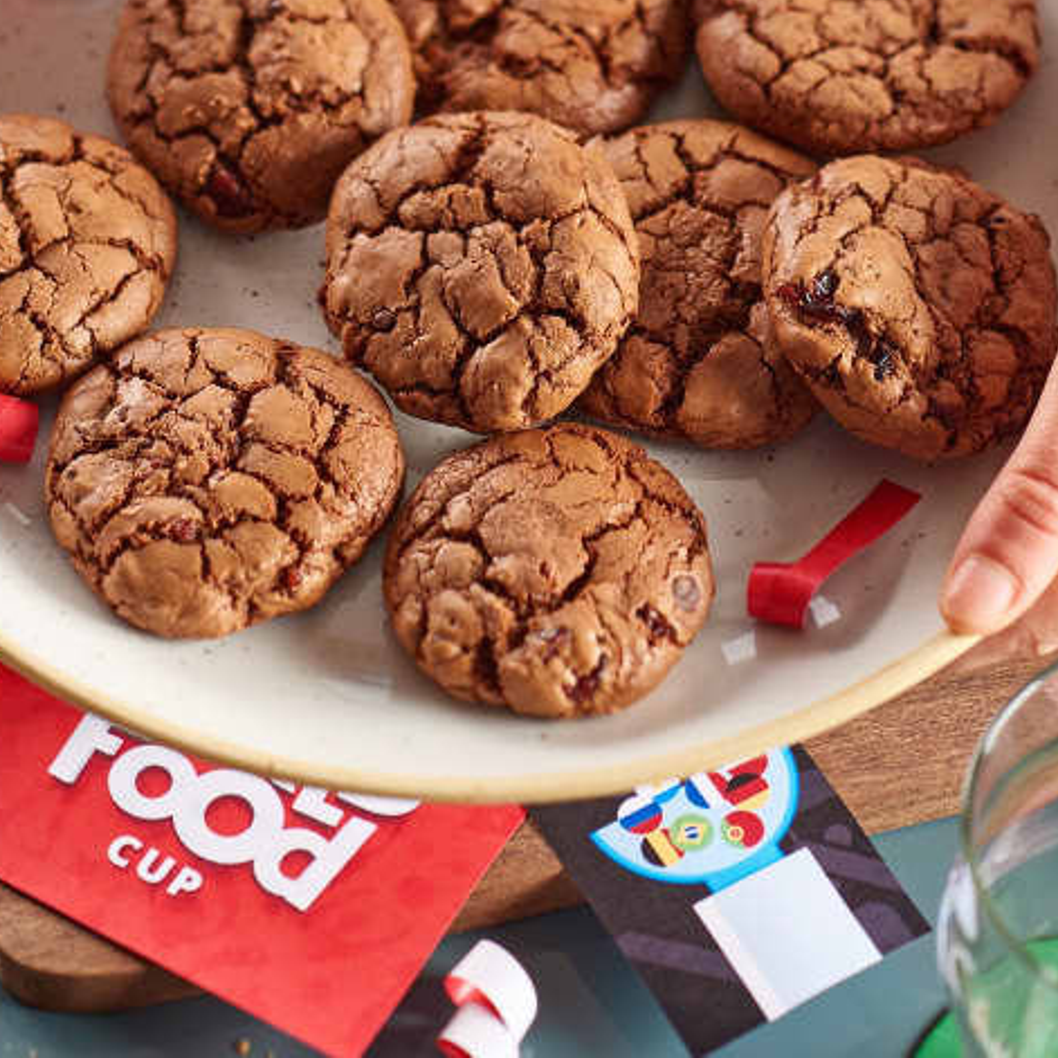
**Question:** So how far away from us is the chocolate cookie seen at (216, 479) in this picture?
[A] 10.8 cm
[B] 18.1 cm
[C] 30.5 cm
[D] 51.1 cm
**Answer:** [D] 51.1 cm

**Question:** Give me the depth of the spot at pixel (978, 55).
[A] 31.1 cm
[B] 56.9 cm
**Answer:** [B] 56.9 cm

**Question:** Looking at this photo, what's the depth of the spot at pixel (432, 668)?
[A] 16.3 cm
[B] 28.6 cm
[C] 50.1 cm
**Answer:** [C] 50.1 cm

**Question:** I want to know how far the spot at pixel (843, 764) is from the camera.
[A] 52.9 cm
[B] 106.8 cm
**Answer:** [A] 52.9 cm

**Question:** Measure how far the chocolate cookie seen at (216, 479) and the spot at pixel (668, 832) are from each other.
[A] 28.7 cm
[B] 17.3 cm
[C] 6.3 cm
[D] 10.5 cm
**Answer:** [D] 10.5 cm

